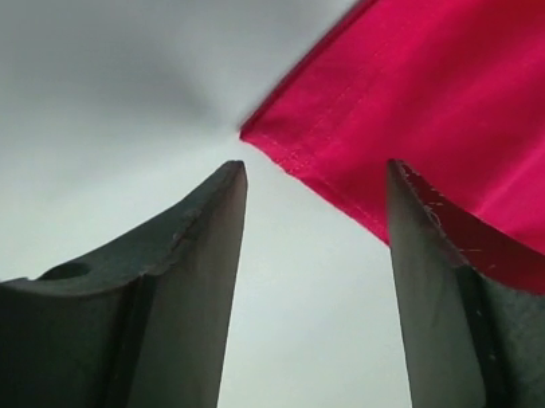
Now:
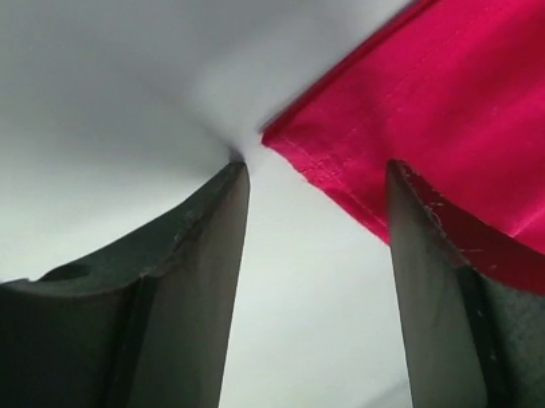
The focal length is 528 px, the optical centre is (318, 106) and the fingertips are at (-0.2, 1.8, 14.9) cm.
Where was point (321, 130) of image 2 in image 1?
[291, 123]
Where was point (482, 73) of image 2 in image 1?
[432, 61]
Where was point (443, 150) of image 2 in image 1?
[407, 136]
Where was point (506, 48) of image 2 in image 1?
[451, 38]
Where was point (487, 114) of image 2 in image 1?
[443, 100]
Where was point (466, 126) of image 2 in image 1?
[423, 111]
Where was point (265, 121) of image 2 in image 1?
[241, 118]
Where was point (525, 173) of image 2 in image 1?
[484, 152]
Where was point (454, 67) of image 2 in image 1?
[405, 57]
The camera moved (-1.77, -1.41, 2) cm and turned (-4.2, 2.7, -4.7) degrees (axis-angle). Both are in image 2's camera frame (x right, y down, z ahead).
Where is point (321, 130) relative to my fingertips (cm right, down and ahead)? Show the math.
Match in image 1: (291, 123)
Lens distortion: small
Without the rotation = (291, 123) rotated by (4.2, -2.7, 4.7) degrees = (266, 81)
Parallax in x = 266 - 321 = -55 px
Pixels from centre = 266 - 318 = -52 px
Depth = (focal length × move right - pixels from centre × move ahead) / parallax = (528 × (-1.77) - (-52) × 2) / (-55) = (-934.56 - (-104)) / (-55) = -830.56 / (-55) = 15.1 cm
Right of the camera = (x - centre x) × depth / focal length = (321 - 318) × 15.1 / 528 = 0.1 cm
Down from the camera = (y - centre y) × depth / focal length = (130 - 106) × 15.1 / 528 = 0.7 cm
From the fingertips = (right, down, depth) - fingertips = (0.1, 0.7, 15.1) - (-0.2, 1.8, 14.9) = (0.3, -1.1, 0.2) cm
If I closed now, would that point be between the fingertips? maybe
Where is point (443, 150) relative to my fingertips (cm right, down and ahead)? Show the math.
Match in image 1: (407, 136)
Lens distortion: small
Without the rotation = (407, 136) rotated by (4.2, -2.7, 4.7) degrees = (380, 103)
Parallax in x = 380 - 443 = -63 px
Pixels from centre = 380 - 318 = 62 px
Depth = (focal length × move right - pixels from centre × move ahead) / parallax = (528 × (-1.77) - 62 × 2) / (-63) = (-934.56 - 124) / (-63) = -1058.56 / (-63) = 16.8 cm
Right of the camera = (x - centre x) × depth / focal length = (443 - 318) × 16.8 / 528 = 4.0 cm
Down from the camera = (y - centre y) × depth / focal length = (150 - 106) × 16.8 / 528 = 1.4 cm
From the fingertips = (right, down, depth) - fingertips = (4.0, 1.4, 16.8) - (-0.2, 1.8, 14.9) = (4.2, -0.4, 1.9) cm
If I closed now, would that point be between the fingertips? maybe
